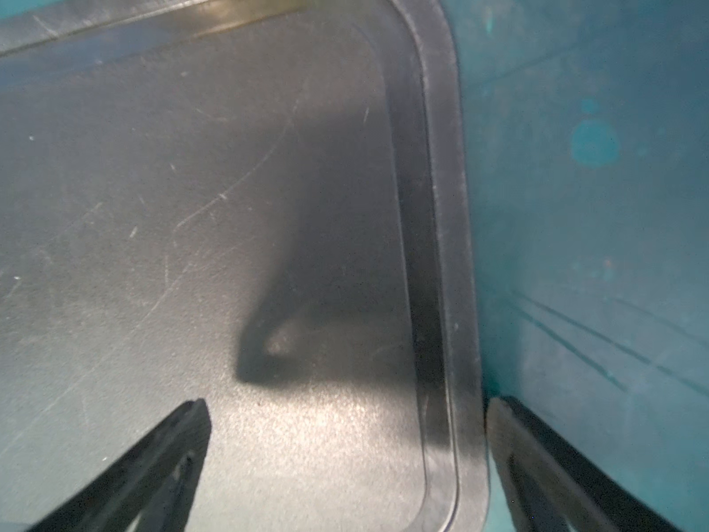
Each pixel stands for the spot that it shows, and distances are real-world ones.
Please estimate how far point (248, 360) lies from point (32, 269).
Answer:
Approximately 93 millimeters
What's the spatial distance between point (251, 247) and point (264, 186)?
Answer:
Approximately 20 millimeters
What is the distance between the camera and point (385, 415)?
Answer:
Approximately 105 millimeters
Has point (32, 269) got more than 44 millimeters of space between it and the camera?
Answer:
Yep
